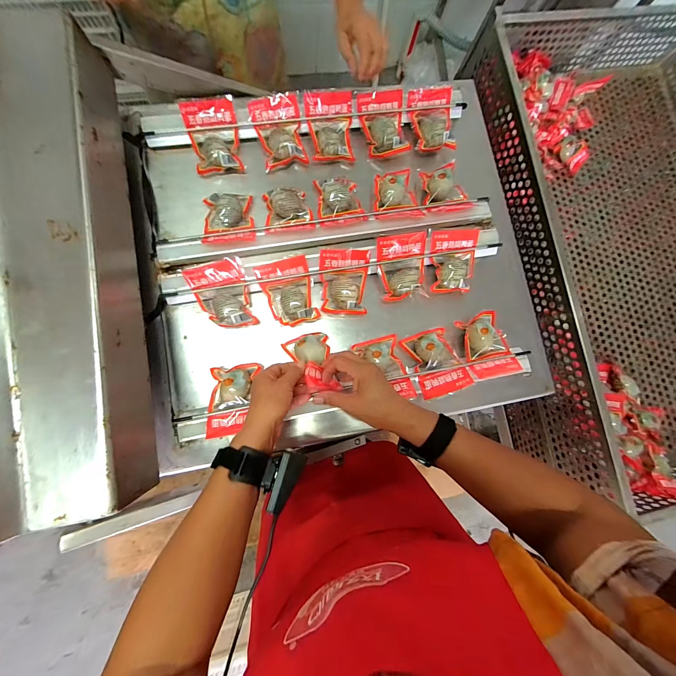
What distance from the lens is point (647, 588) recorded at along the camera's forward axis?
0.192 m

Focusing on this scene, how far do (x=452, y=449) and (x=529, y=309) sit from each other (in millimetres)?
359

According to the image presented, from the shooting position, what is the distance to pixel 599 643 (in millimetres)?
162

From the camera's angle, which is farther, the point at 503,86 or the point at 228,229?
the point at 503,86

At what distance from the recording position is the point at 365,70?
521 millimetres

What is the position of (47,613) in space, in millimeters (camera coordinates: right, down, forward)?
(-1098, 1042, 1108)

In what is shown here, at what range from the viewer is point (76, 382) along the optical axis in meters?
0.341

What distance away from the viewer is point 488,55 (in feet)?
2.213

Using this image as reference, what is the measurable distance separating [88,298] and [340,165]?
47.6cm

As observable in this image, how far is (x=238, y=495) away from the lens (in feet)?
1.015

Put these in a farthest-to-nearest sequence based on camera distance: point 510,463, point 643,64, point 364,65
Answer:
1. point 643,64
2. point 364,65
3. point 510,463

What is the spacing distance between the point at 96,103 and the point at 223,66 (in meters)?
0.344

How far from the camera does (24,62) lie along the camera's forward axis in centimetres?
38.2

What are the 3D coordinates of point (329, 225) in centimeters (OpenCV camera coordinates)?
(-1.5, -19.7, 51.5)

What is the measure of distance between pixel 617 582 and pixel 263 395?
0.342 m

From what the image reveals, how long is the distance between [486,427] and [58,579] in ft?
5.672

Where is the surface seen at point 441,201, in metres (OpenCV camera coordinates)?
(0.199, -0.264, 0.563)

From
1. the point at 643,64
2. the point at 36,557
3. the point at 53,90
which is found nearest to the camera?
the point at 53,90

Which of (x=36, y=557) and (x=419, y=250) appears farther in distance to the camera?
(x=36, y=557)

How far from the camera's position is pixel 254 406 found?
367 mm

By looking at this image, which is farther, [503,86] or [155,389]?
[503,86]

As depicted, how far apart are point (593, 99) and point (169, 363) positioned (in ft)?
4.238

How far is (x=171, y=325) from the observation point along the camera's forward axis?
49.7 centimetres
